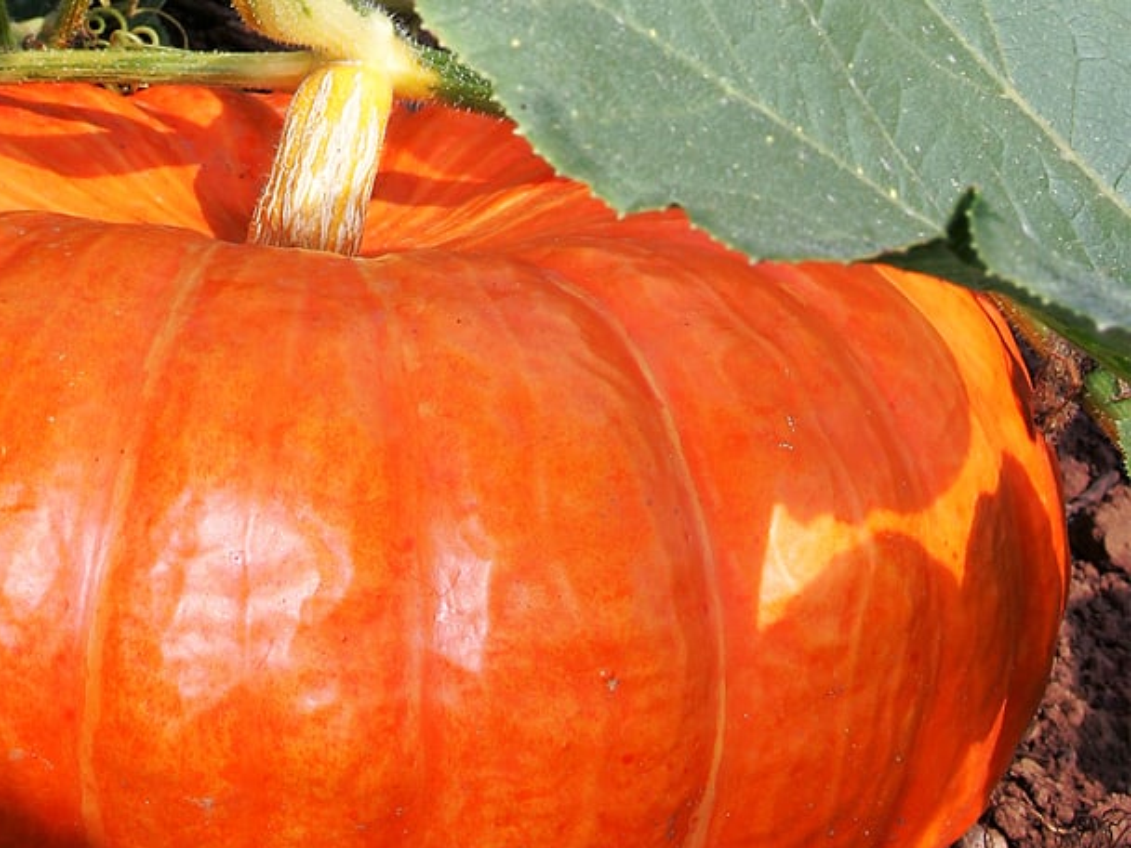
The distance from the camera to the pumpkin stem located at (326, 160) comes out to 64 cm.
Between the green stem located at (129, 69) and pixel (726, 90), the more distant from the lens is the green stem located at (129, 69).
From the camera's viewpoint, the farther of pixel (248, 529) and pixel (410, 153) is pixel (410, 153).
